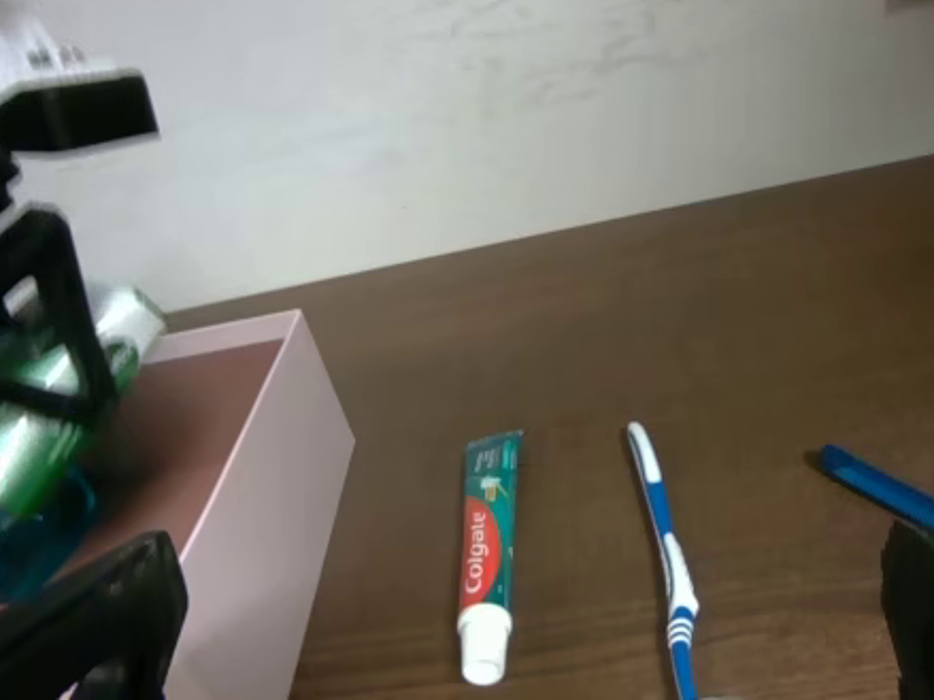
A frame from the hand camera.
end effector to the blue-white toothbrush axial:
4.8 in
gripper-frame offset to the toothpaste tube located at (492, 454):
left by 0.5 in; down by 5.7 in; forward by 8.9 in
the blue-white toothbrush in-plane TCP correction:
right by 2.5 in; down by 5.4 in
